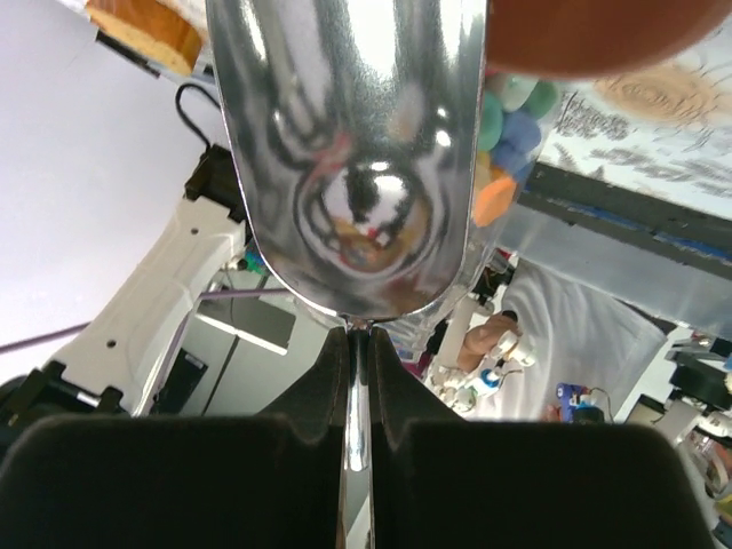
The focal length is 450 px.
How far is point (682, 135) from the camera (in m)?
0.177
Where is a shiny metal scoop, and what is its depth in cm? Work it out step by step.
Pixel: (356, 137)
Edge pixels: (235, 160), (474, 160)
Span in pixels = 474 - 235 = 239 px
Actual span ~ 5.6 cm
Depth = focal length * actual span / span in pixels = 450 * 5.6 / 239 = 10.5 cm
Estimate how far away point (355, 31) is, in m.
0.086
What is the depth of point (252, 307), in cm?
113.9
